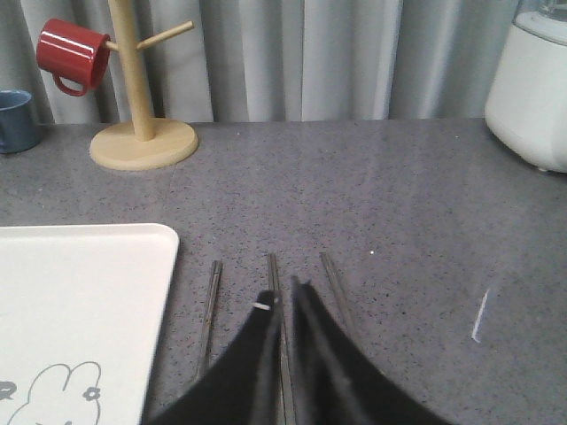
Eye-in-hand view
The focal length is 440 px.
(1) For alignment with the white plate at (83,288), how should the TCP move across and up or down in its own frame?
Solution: Left 18.3 centimeters / down 14.2 centimeters.
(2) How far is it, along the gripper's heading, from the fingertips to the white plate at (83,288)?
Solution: 24.6 centimeters.
